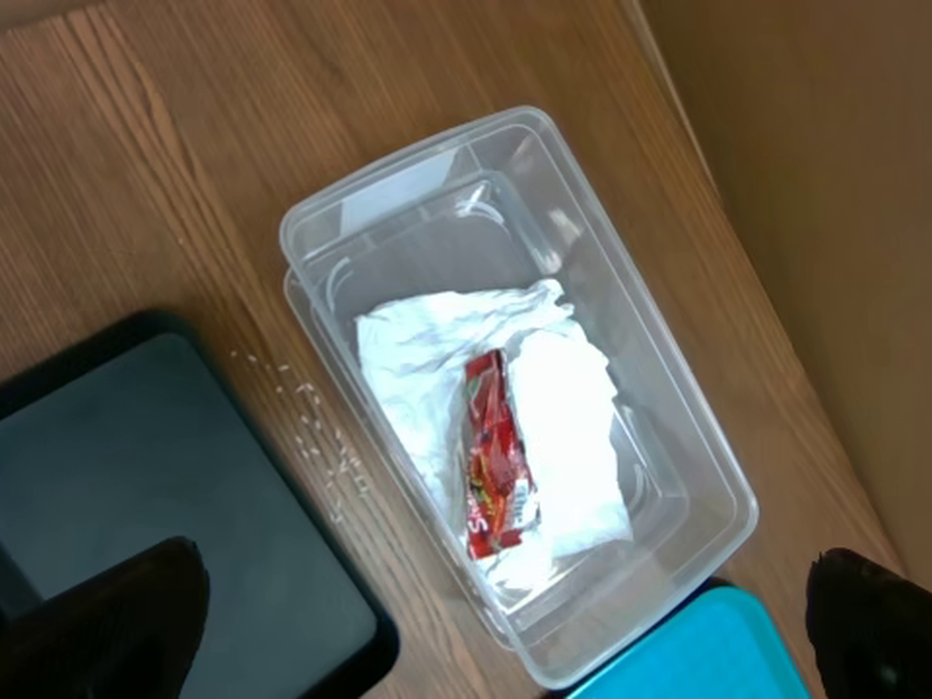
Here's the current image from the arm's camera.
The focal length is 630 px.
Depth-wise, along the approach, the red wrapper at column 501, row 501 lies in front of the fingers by 25.4 centimetres.
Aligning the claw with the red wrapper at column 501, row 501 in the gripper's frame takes 0.6 centimetres left and 19.5 centimetres down.
